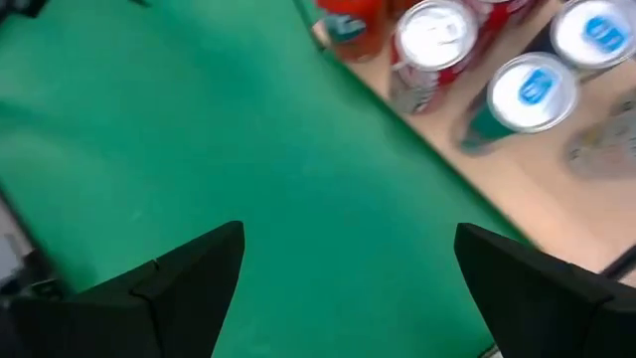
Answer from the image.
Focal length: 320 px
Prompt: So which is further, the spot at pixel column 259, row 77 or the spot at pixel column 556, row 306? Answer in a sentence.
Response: As for the spot at pixel column 259, row 77 and the spot at pixel column 556, row 306, the farther away is the spot at pixel column 259, row 77.

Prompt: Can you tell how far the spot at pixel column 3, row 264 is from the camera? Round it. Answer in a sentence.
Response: Along the camera's viewing axis, the spot at pixel column 3, row 264 is 47 cm out.

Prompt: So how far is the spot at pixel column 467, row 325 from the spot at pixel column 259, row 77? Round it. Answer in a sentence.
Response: Measured in 3D, the distance from the spot at pixel column 467, row 325 to the spot at pixel column 259, row 77 is 40 cm.

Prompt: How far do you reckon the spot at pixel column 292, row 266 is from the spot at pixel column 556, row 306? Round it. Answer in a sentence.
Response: Taking depth into account, the spot at pixel column 292, row 266 and the spot at pixel column 556, row 306 are 37 cm apart.

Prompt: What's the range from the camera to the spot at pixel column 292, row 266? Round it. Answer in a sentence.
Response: In camera coordinates, the spot at pixel column 292, row 266 has a depth of 41 cm.

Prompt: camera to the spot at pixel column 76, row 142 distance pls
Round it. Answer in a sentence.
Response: The picture puts the spot at pixel column 76, row 142 at a depth of 50 cm.

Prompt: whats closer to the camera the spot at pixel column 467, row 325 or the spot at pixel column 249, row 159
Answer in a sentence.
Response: Between the spot at pixel column 467, row 325 and the spot at pixel column 249, row 159, the one closer to the camera is the spot at pixel column 467, row 325.

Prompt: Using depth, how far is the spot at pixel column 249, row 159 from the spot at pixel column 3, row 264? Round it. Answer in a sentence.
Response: The spot at pixel column 249, row 159 and the spot at pixel column 3, row 264 are 40 cm apart.

